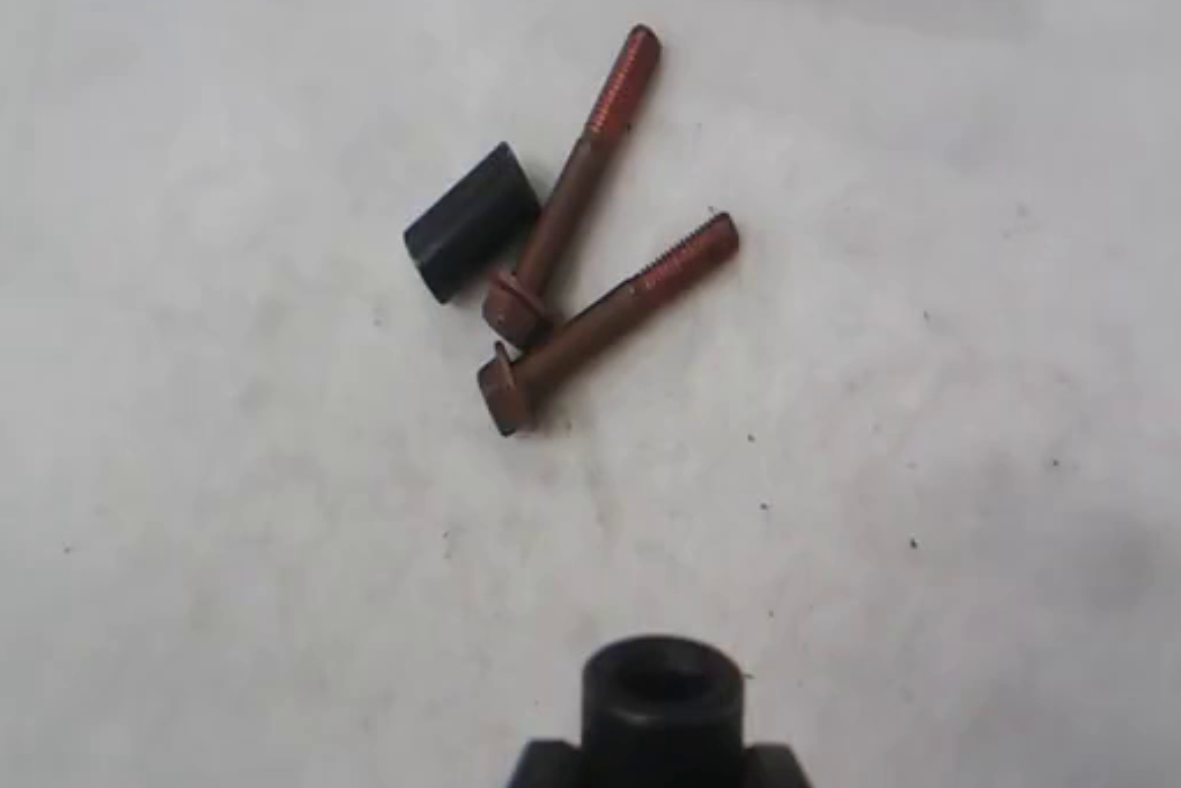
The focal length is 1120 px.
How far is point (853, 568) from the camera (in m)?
0.257
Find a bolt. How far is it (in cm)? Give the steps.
Position in the image: (517, 316)
Endpoints: (507, 339), (632, 28)
Apparent span = √((632 - 507)² + (339 - 28)²) = 335 px
Real span ≈ 7.9 cm
Depth = focal length × real span / apparent span = 1120 × 7.9 / 335 = 26.4 cm
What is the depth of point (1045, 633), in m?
0.252
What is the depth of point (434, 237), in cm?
26.2
